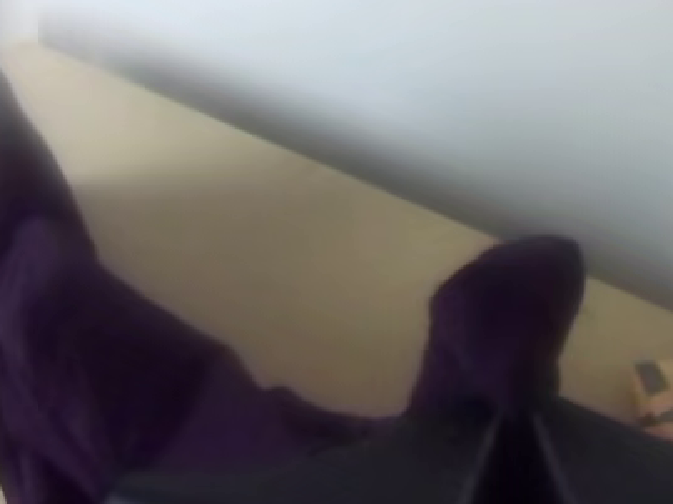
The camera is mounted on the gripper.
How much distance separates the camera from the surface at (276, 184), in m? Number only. 0.557
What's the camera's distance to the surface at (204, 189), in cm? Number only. 55.2
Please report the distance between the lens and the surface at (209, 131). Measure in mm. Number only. 621
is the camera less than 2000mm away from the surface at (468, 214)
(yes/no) yes
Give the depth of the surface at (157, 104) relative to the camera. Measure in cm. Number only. 66.0
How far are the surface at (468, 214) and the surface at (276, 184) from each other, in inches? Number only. 12.5
